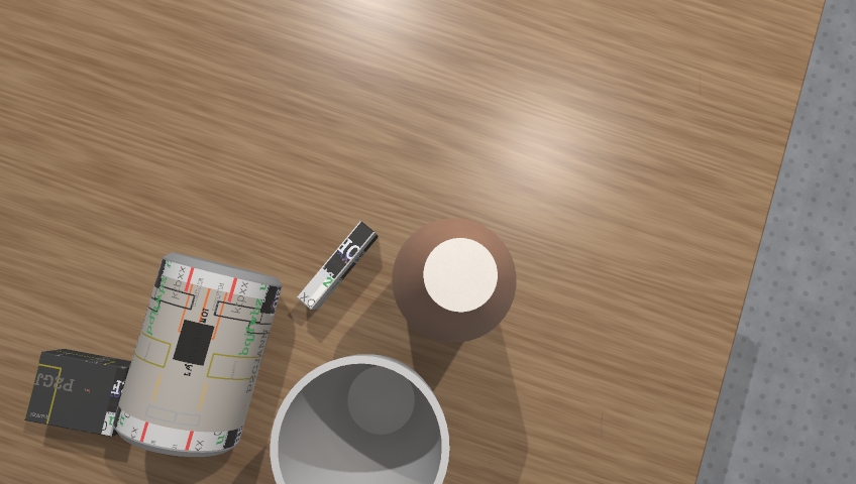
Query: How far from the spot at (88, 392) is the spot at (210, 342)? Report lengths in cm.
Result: 11.0 cm.
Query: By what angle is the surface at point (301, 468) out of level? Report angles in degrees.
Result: 85°.
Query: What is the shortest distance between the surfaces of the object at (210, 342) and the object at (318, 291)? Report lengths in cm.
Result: 1.1 cm.
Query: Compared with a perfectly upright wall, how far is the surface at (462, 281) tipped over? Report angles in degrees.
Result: 90°.
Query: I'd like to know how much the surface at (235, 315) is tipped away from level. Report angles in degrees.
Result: 40°.
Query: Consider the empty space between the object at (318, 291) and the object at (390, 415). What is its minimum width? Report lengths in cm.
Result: 4.5 cm.
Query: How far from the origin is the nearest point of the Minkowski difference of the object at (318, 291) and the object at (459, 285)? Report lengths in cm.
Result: 2.8 cm.
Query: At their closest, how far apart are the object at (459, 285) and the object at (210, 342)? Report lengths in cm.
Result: 7.6 cm.
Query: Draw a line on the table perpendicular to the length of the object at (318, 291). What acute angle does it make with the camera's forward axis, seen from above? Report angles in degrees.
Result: 51°.
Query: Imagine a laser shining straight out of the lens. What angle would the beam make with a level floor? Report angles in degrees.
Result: 84°.
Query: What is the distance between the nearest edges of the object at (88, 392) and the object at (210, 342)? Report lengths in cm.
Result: 1.1 cm.
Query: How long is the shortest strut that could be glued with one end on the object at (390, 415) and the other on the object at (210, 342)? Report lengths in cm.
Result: 4.7 cm.
